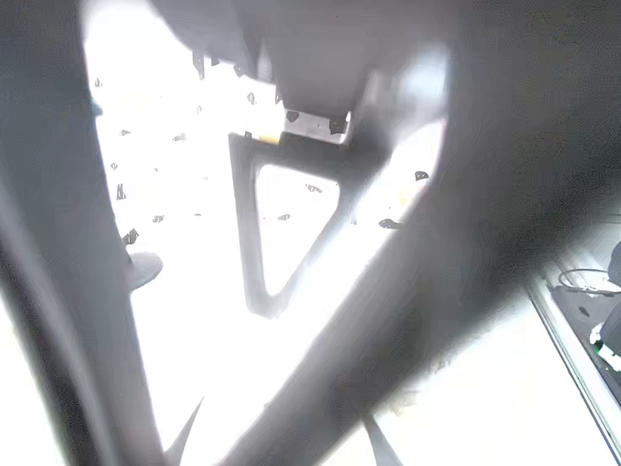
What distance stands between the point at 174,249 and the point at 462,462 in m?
0.538

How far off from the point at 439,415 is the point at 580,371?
0.520 ft

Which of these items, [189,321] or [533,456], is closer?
[533,456]

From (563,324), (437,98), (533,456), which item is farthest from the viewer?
(563,324)

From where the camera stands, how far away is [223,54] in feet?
0.349

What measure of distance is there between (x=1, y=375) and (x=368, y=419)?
506mm

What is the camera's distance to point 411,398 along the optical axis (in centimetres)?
29.3

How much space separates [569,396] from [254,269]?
0.349 meters

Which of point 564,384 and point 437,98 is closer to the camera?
point 437,98

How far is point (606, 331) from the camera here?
1.064ft

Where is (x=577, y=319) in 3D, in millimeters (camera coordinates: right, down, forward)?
(310, 96, 363)

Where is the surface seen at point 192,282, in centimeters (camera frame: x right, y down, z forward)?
(-20.6, 8.1, 46.4)

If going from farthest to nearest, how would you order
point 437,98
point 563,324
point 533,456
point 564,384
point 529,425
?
point 563,324
point 564,384
point 529,425
point 533,456
point 437,98

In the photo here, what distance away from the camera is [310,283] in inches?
5.20

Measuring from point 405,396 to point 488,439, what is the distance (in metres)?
0.071

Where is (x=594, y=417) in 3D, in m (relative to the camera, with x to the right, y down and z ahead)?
(0.256, 0.157, 0.278)

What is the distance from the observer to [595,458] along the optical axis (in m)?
0.250

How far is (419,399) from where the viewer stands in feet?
0.957

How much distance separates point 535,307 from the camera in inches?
15.37

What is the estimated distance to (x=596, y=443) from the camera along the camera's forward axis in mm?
259

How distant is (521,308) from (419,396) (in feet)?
0.644

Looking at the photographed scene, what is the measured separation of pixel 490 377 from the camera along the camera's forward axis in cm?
31.1
